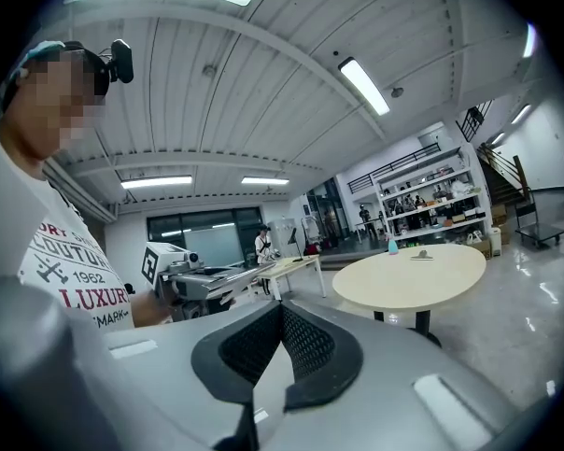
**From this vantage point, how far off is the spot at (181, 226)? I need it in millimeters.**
2880 mm or so.

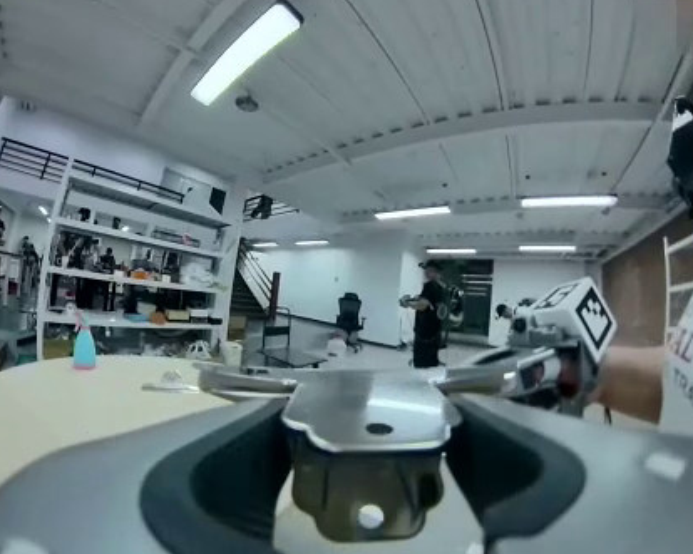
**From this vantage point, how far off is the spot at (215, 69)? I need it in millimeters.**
1132 mm or so.

